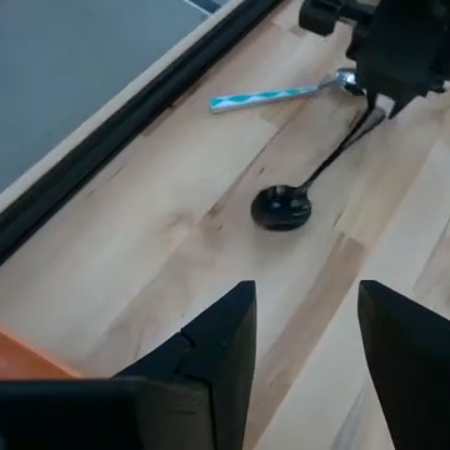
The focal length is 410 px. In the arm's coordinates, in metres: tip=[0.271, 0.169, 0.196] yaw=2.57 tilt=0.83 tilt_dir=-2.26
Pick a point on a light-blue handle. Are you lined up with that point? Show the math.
Light-blue handle: pixel (244, 100)
Going straight down, the gripper lands at: (251, 385)
Error right in the picture ≈ -0.013 m
Error up in the picture ≈ 0.252 m
Picture right, in the arm's axes = (cos(yaw), sin(yaw)) = (cos(2.57), sin(2.57)) = (-0.841, 0.541)
Picture up, in the arm's axes = (-sin(yaw), cos(yaw)) = (-0.541, -0.841)
Move = error right · picture right + error up · picture up = -0.013 · (-0.841, 0.541) + 0.252 · (-0.541, -0.841) = (-0.125, -0.219) m
Target = tip + move = (0.271, 0.169) + (-0.125, -0.219) = (0.146, -0.050) m
Distance to move = √((-0.125)² + (-0.219)²) = 0.252 m
Lined up (within 0.02 m)? 0.252 ≥ 0.02, so no
